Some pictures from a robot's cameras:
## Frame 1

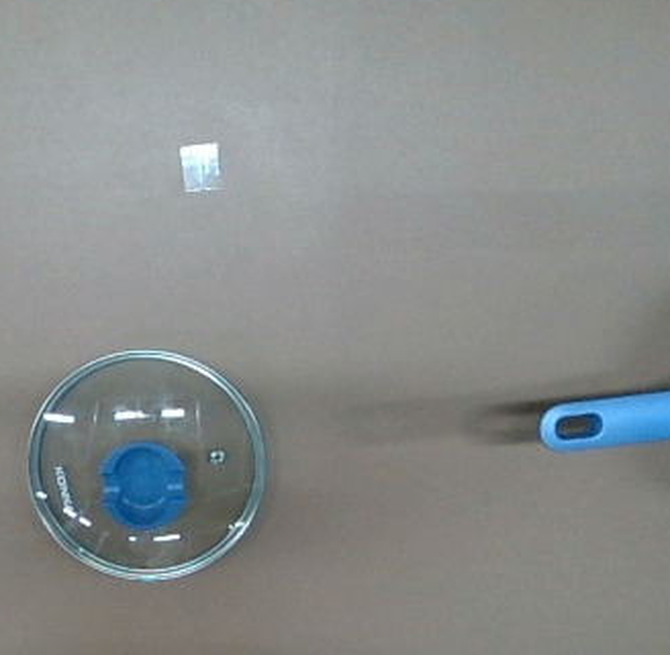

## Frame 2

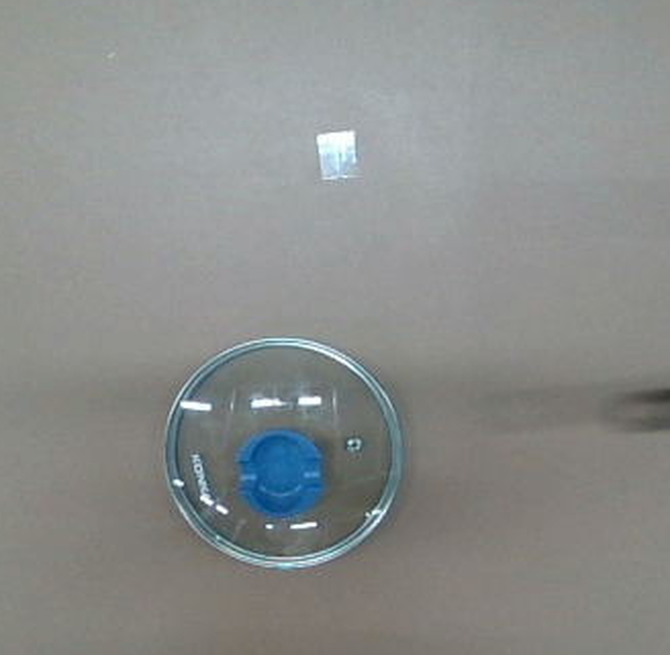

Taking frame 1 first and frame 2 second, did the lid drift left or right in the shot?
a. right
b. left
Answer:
a. right
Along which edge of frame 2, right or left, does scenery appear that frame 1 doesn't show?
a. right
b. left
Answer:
b. left
